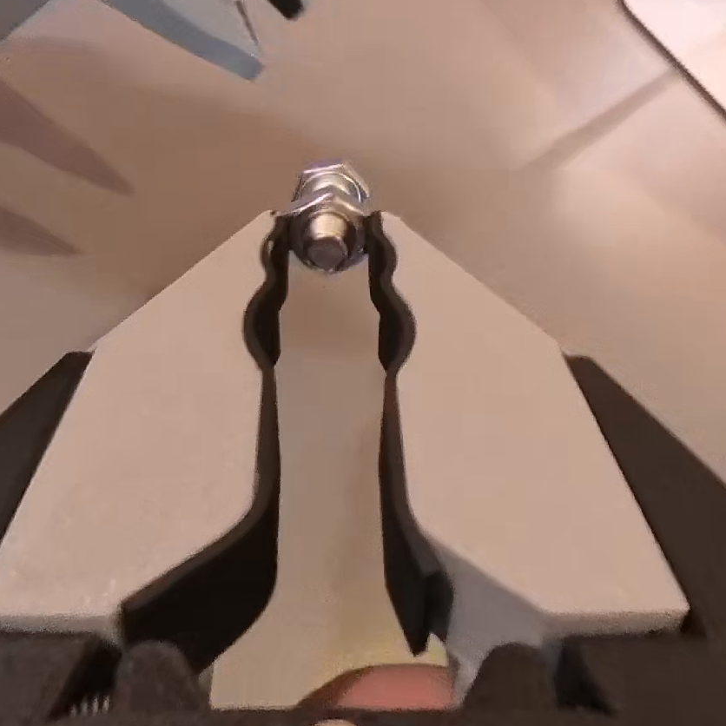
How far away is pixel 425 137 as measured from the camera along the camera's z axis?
282mm

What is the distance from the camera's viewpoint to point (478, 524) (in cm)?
7.5

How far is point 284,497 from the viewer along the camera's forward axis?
0.654 ft

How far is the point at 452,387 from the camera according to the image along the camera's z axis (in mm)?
91

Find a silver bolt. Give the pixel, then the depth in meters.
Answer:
(328, 219), 0.138 meters

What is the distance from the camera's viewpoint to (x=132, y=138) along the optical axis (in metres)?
0.236

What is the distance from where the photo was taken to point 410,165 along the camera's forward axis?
0.894ft

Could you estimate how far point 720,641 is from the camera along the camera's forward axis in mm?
67

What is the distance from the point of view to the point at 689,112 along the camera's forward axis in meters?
0.350
